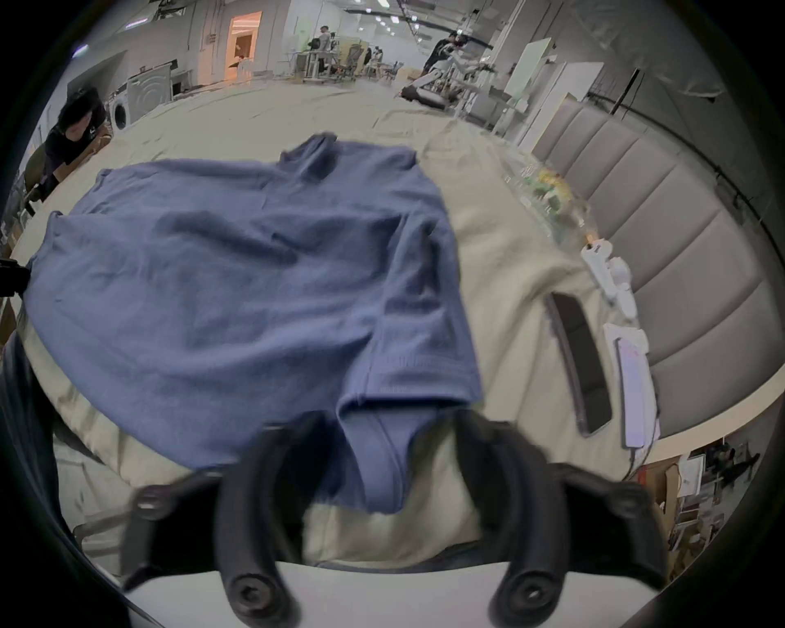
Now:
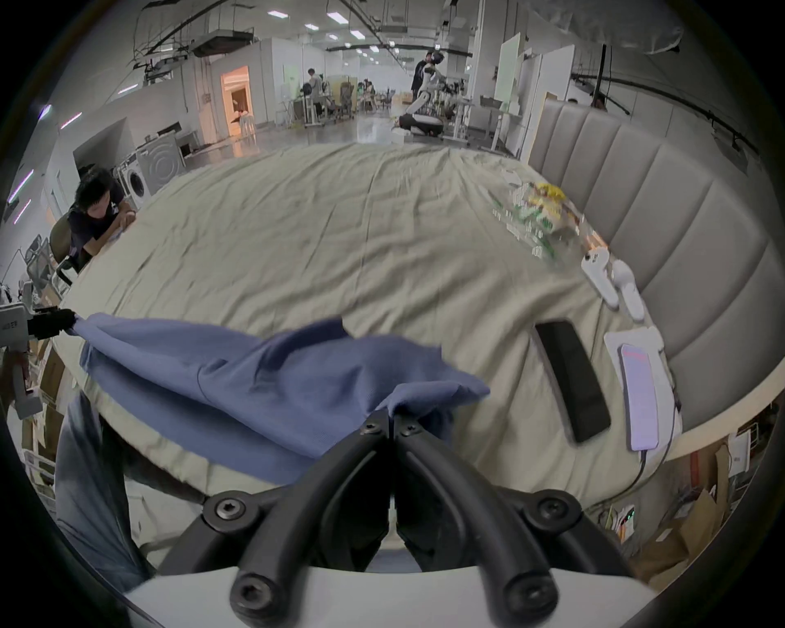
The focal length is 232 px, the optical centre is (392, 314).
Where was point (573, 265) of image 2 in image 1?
[574, 251]
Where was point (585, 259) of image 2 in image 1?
[586, 248]
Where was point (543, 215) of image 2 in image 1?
[552, 194]
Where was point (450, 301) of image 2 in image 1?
[464, 246]
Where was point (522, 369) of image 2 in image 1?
[539, 336]
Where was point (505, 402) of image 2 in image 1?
[526, 370]
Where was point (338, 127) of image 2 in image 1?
[338, 85]
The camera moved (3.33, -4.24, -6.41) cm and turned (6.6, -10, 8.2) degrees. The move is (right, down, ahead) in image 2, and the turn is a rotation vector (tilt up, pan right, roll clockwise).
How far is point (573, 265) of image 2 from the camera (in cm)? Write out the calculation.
Match in image 1: (574, 251)
Lens distortion: too large to triangulate
Estimated depth ≈ 35.2 cm
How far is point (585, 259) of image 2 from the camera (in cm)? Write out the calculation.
Match in image 1: (586, 248)
Lens distortion: too large to triangulate
Estimated depth ≈ 34.7 cm
